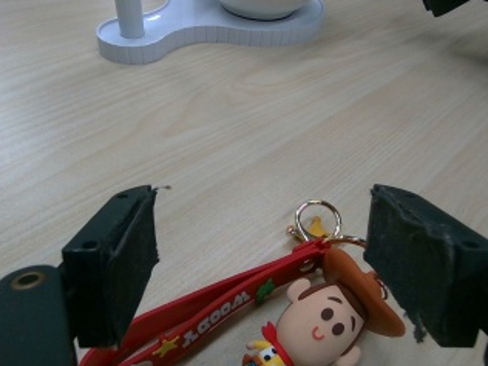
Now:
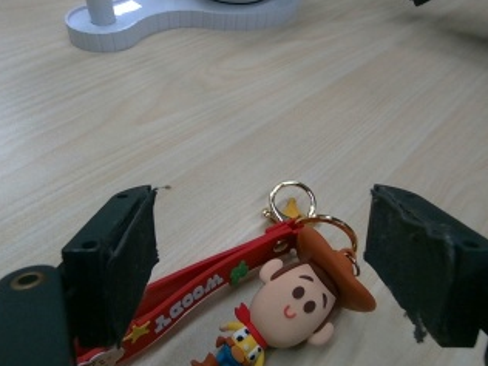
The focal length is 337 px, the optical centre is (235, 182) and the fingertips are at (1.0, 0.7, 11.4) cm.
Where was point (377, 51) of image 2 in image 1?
[400, 71]
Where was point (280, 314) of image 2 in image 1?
[308, 335]
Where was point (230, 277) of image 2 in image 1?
[257, 294]
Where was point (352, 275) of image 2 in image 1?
[381, 298]
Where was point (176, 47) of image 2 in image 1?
[202, 61]
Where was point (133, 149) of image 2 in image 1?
[160, 161]
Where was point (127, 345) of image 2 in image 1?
[155, 358]
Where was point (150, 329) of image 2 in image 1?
[178, 344]
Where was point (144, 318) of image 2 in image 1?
[172, 333]
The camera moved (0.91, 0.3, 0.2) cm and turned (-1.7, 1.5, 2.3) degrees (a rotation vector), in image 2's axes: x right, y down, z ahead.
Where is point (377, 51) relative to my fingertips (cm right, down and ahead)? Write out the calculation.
Match in image 1: (400, 71)
Lens distortion: small
With the camera's turn undone = (400, 71) rotated by (1.7, -1.5, -2.3) degrees = (386, 55)
Parallax in x = 386 − 377 = 9 px, too small to triangulate
Depth by eye ≈ 30.6 cm
Right of the camera ≈ 13.1 cm
Down from the camera ≈ -12.0 cm
From the fingertips = (right, down, depth) − fingertips = (13.1, -12.0, 30.6) − (1.0, 0.7, 11.4) = (12.1, -12.7, 19.2) cm
If I closed now, would that point be between the fingertips? no
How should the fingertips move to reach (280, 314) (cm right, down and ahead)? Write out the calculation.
Match in image 1: (308, 335)
Lens distortion: small
With the camera's turn undone = (308, 335) rotated by (1.7, -1.5, -2.3) degrees = (304, 319)
Parallax in x = 304 − 280 = 24 px
Pixels from centre = 304 − 235 = 69 px
Depth = (focal length × move right − pixels from centre × move ahead) ÷ parallax = (337 × 0.91 − 69 × 0.2) ÷ 24 = (306.67 − 13.8) ÷ 24 = 292.87 ÷ 24 = 12.2 cm
Right of the camera = (x − centre x) × depth ÷ focal length = (280 − 235) × 12.2 ÷ 337 = 1.6 cm
Down from the camera = (y − centre y) × depth ÷ focal length = (314 − 182) × 12.2 ÷ 337 = 4.8 cm
From the fingertips = (right, down, depth) − fingertips = (1.6, 4.8, 12.2) − (1.0, 0.7, 11.4) = (0.6, 4.1, 0.8) cm
If I closed now, would that point be between the fingertips? no
